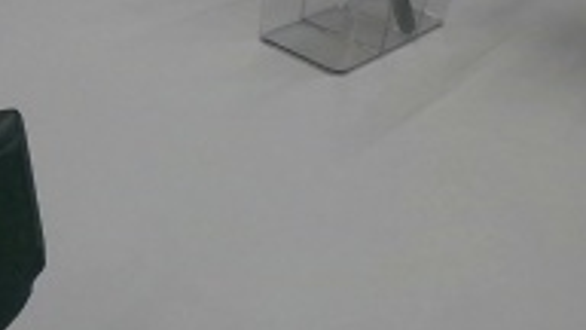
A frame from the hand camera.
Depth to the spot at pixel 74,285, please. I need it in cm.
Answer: 21.2 centimetres
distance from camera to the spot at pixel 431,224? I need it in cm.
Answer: 26.1 centimetres
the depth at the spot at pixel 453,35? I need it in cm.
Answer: 42.8 centimetres
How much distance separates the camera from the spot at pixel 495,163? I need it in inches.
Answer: 12.0 inches
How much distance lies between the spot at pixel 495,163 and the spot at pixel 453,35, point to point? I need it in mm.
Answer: 149 millimetres
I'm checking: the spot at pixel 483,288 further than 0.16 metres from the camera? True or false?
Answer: True
